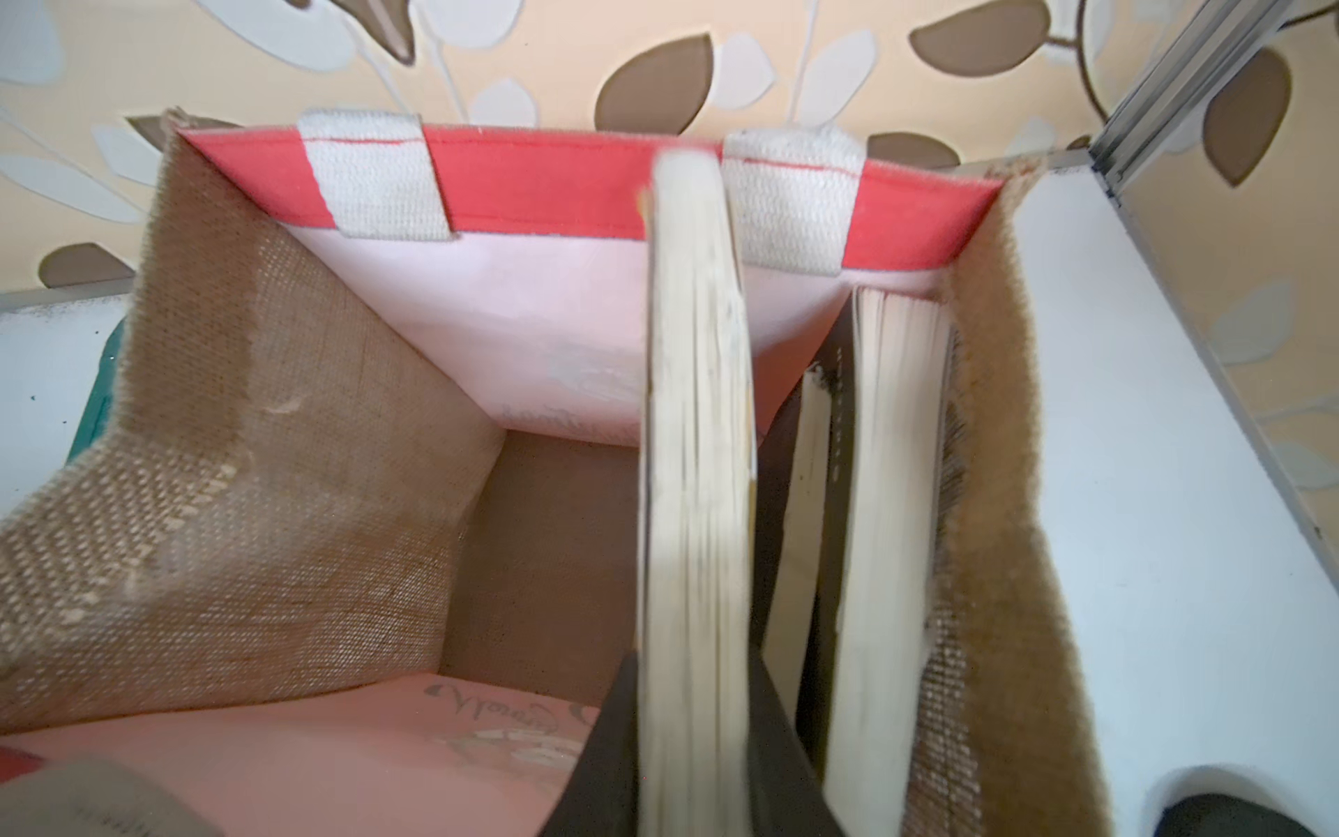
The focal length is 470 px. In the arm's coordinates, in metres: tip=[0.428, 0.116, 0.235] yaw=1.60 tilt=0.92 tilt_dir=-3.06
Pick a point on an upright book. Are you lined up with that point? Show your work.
Upright book: at (695, 433)
Spot straight below the gripper: (683, 677)
Offset right in the picture ≈ 0.004 m
Offset up in the picture ≈ 0.035 m
Picture right, in the arm's axes = (cos(yaw), sin(yaw)) = (cos(1.60), sin(1.60)) = (-0.029, 1.000)
Picture up, in the arm's axes = (-sin(yaw), cos(yaw)) = (-1.000, -0.029)
Move = offset right * picture right + offset up * picture up = 0.004 * (-0.029, 1.000) + 0.035 * (-1.000, -0.029) = (-0.035, 0.003) m
Target = tip + move = (0.428, 0.116) + (-0.035, 0.003) = (0.393, 0.119) m
Length of the move = sqrt((-0.035)^2 + 0.003^2) = 0.035 m
Lined up (within 0.02 m)? 0.035 >= 0.02, so no
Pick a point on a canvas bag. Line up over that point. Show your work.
Canvas bag: at (254, 470)
Spot straight below the gripper: (683, 677)
Offset right in the picture ≈ -0.144 m
Offset up in the picture ≈ 0.054 m
Picture right, in the arm's axes = (cos(yaw), sin(yaw)) = (cos(1.60), sin(1.60)) = (-0.029, 1.000)
Picture up, in the arm's axes = (-sin(yaw), cos(yaw)) = (-1.000, -0.029)
Move = offset right * picture right + offset up * picture up = -0.144 * (-0.029, 1.000) + 0.054 * (-1.000, -0.029) = (-0.050, -0.146) m
Target = tip + move = (0.428, 0.116) + (-0.050, -0.146) = (0.378, -0.030) m
Length of the move = sqrt((-0.050)^2 + (-0.146)^2) = 0.154 m
Already lined up (within 0.02 m)? 0.154 >= 0.02, so no
